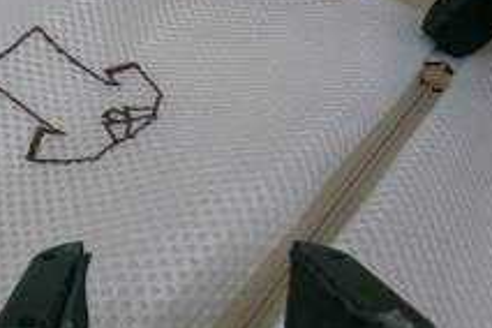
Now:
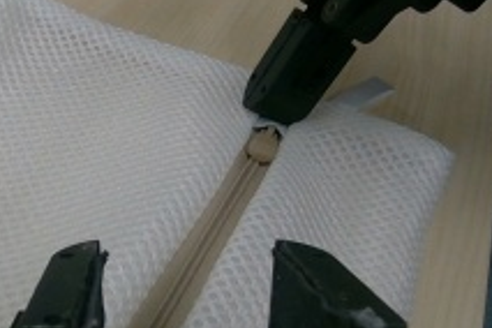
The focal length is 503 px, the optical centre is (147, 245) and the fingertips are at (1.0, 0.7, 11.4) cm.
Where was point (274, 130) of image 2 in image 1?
[446, 66]
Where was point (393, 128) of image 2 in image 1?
out of view
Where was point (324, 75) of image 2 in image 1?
out of view
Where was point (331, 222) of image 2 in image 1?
out of view
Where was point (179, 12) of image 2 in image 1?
out of view
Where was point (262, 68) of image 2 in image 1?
out of view
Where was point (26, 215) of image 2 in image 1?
[223, 97]
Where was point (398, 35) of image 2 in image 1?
out of view
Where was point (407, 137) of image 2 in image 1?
out of view
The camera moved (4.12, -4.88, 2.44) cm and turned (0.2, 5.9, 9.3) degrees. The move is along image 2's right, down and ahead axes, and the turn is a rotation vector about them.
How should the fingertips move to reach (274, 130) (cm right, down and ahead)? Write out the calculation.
Match in image 1: (446, 66)
Lens distortion: small
Corrected for the turn = (446, 66) rotated by (-0.2, -5.9, -9.3) degrees = (349, 37)
Disparity in y = 37 - 130 = -93 px
Pixels from centre = 37 - 245 = -208 px
Depth = (focal length · move down - pixels from centre · move ahead) / disparity = (503 · (-4.88) - (-208) · 2.44) / (-93) = (-2454.64 - (-507.52)) / (-93) = -1947.12 / (-93) = 20.9 cm
Right of the camera = (x - centre x) · depth / focal length = (274 - 147) · 20.9 / 503 = 5.3 cm
Down from the camera = (y - centre y) · depth / focal length = (130 - 245) · 20.9 / 503 = -4.8 cm
From the fingertips = (right, down, depth) - fingertips = (5.3, -4.8, 20.9) - (1.0, 0.7, 11.4) = (4.3, -5.5, 9.5) cm
Is that point where the fingertips would close? no
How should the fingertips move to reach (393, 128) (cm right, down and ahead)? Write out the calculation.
Match in image 1: out of view, so can't triangulate
Estimated depth ≈ 20.2 cm
Right of the camera = (x - centre x) · depth / focal length = (393 - 147) · 20.2 / 503 = 9.9 cm
Down from the camera = (y - centre y) · depth / focal length = (128 - 245) · 20.2 / 503 = -4.7 cm
From the fingertips = (right, down, depth) - fingertips = (9.9, -4.7, 20.2) - (1.0, 0.7, 11.4) = (8.9, -5.4, 8.8) cm
Is that point where the fingertips would close? no
